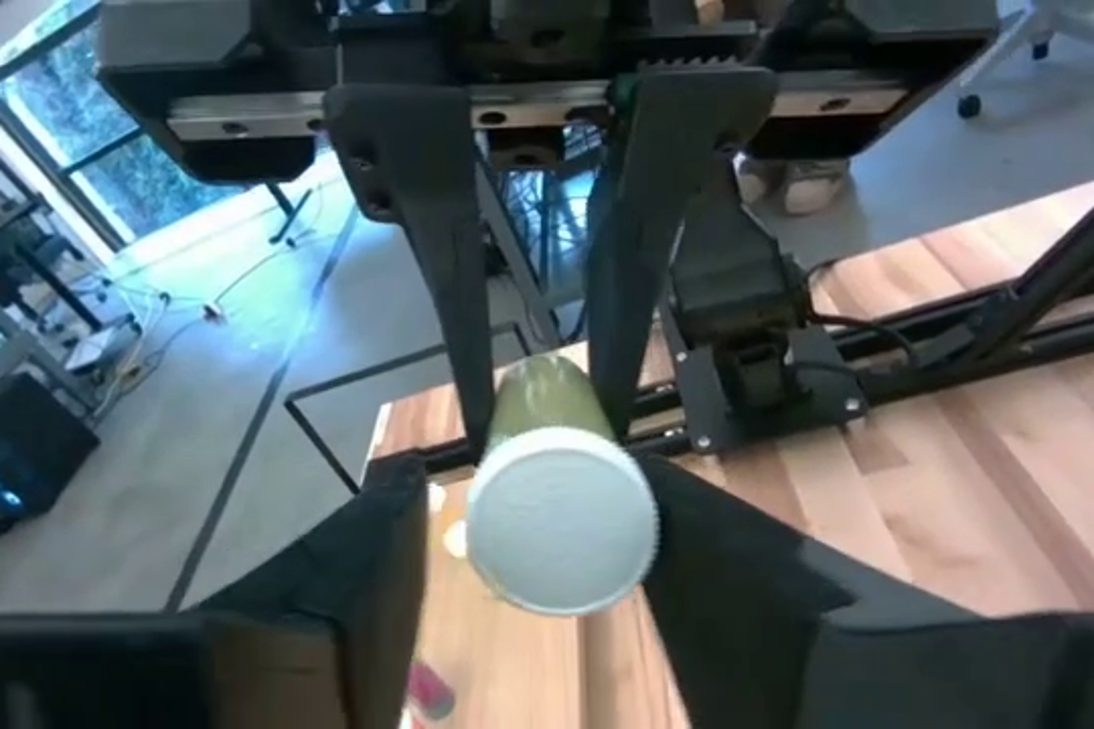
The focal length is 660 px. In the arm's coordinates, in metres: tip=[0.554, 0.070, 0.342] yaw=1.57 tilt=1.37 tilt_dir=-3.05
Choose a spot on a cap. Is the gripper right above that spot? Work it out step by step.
Cap: at (560, 521)
Where the gripper would land: (525, 485)
Gap right in the picture ~ 0.008 m
Gap up in the picture ~ -0.020 m
Picture right, in the arm's axes = (cos(yaw), sin(yaw)) = (cos(1.57), sin(1.57)) = (0.001, 1.000)
Picture up, in the arm's axes = (-sin(yaw), cos(yaw)) = (-1.000, 0.001)
Move = gap right * picture right + gap up * picture up = 0.008 * (0.001, 1.000) + (-0.020) * (-1.000, 0.001) = (0.020, 0.008) m
Target = tip + move = (0.554, 0.070) + (0.020, 0.008) = (0.574, 0.078) m
Length of the move = sqrt(0.020**2 + 0.008**2) = 0.022 m
Lined up (within 0.02 m)? 0.022 >= 0.02, so no
